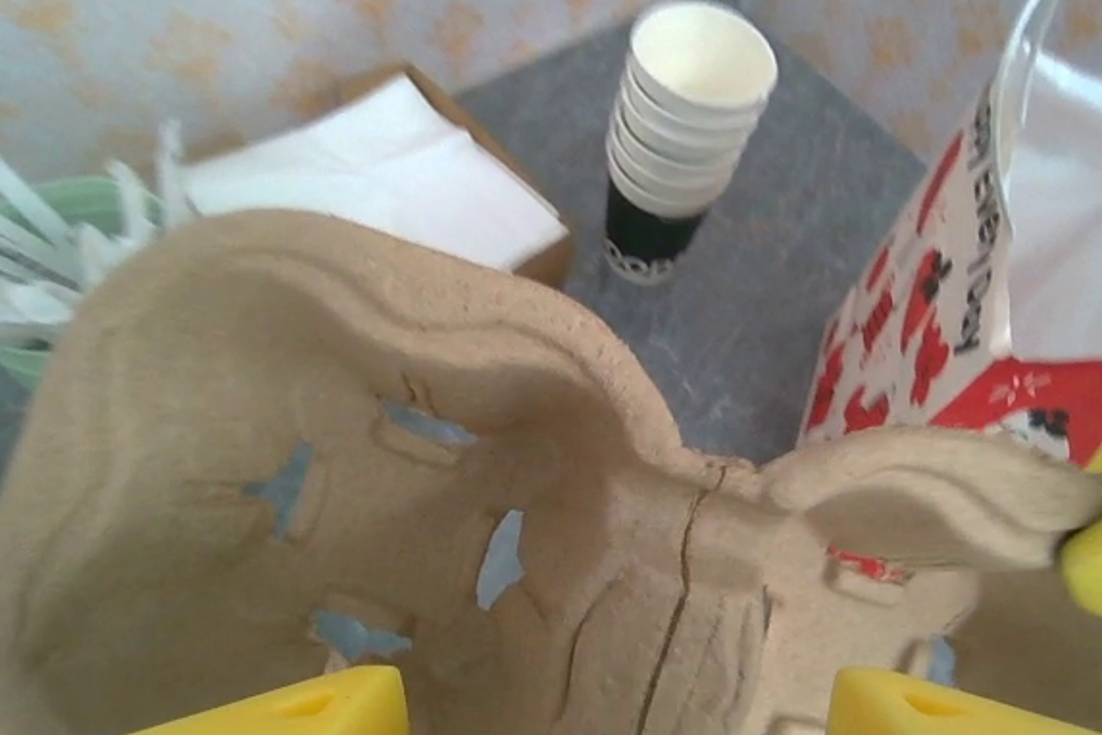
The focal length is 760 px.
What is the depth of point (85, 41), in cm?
46.5
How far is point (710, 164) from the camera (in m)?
0.480
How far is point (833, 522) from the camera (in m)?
0.148
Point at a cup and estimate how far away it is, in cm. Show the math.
Location: (702, 62)
Opposite edges: (633, 27), (768, 94)
Span in the image = √((768 − 633)² + (94 − 27)²) = 151 px
Actual span ≈ 8.9 cm
Depth = focal length × actual span ÷ span in the image = 760 × 8.9 ÷ 151 = 44.8 cm
